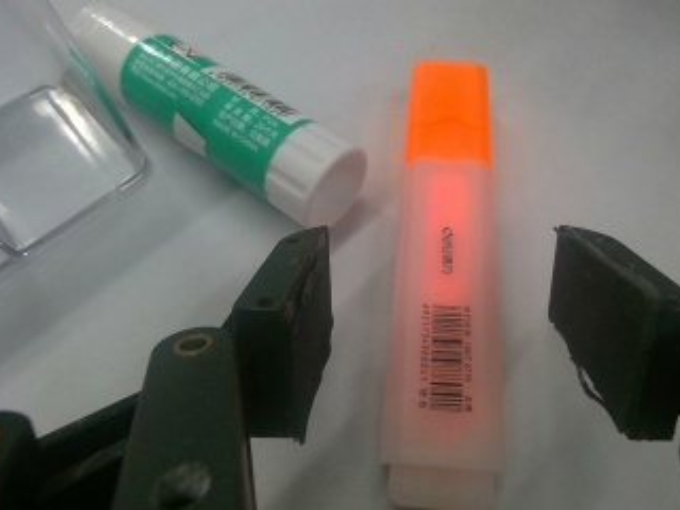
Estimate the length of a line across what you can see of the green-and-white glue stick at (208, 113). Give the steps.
Real size ~ 2.3 cm
Edges: (188, 145), (234, 74)
Size in the image = sqrt((234 - 188)**2 + (145 - 74)**2) = 85 px
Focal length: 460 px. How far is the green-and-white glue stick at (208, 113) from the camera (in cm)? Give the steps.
Distance from the camera = focal length * real size / size in the image = 460 * 2.3 / 85 = 12.4 cm
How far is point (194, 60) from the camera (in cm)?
12.7
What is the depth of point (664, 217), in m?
0.135
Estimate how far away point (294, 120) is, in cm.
11.8
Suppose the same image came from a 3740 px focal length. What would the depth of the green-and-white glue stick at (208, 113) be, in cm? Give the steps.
Distance from the camera = focal length * real size / size in the image = 3740 * 2.3 / 85 = 101.2 cm
